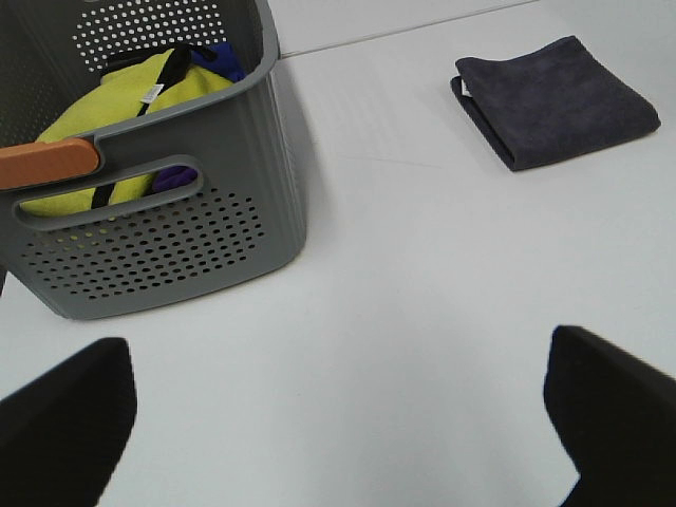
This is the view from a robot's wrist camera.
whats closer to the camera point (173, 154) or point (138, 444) The closer one is point (173, 154).
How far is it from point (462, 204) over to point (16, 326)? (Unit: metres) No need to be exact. I'd say 0.40 meters.
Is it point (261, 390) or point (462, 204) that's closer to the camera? Closer: point (261, 390)
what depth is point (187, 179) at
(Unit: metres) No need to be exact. Around 0.40 meters.
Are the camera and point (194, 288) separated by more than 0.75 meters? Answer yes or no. no
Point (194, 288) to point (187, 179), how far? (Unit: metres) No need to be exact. Roughly 0.09 meters.
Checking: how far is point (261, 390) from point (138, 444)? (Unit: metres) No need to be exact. It's about 0.09 meters.
